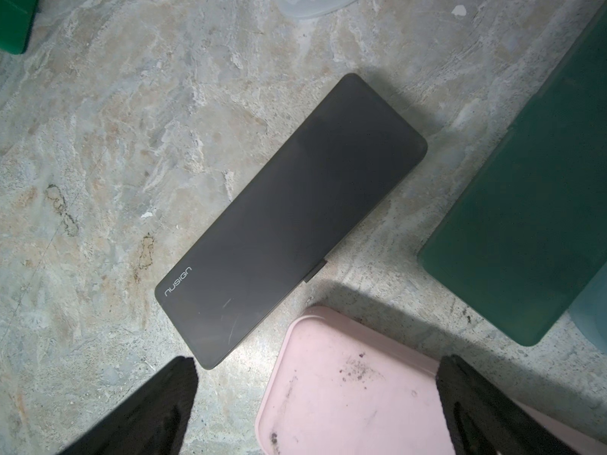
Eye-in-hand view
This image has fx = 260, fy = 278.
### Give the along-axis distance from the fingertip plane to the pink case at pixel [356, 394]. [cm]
2.7 cm

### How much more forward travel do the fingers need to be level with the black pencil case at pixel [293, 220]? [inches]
3.4 in

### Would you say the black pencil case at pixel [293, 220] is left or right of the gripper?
left

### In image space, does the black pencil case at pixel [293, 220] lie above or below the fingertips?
above

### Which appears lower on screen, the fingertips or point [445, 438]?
point [445, 438]

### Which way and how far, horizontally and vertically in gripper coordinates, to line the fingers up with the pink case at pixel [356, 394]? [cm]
right: 2.6 cm, down: 5.6 cm

